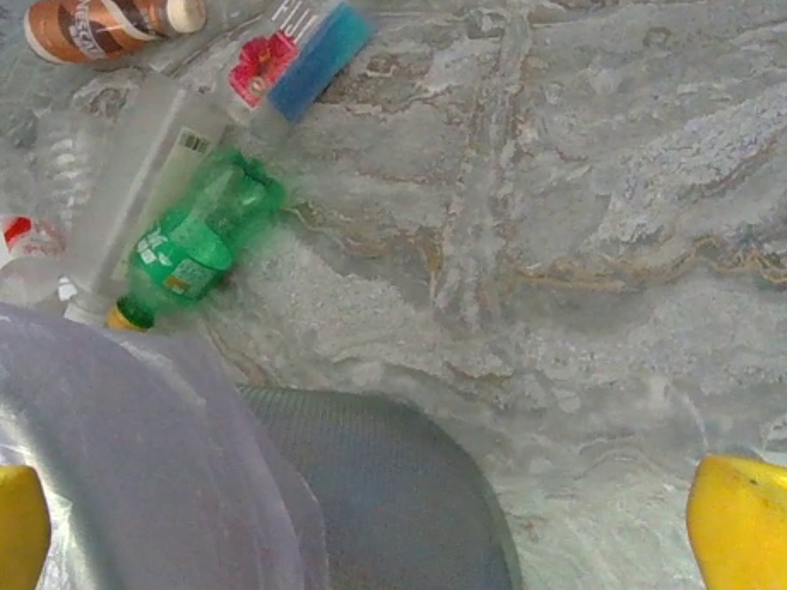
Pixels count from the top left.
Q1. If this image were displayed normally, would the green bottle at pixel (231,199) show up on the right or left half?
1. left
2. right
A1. 1

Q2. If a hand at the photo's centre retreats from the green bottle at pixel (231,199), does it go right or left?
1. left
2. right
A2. 2

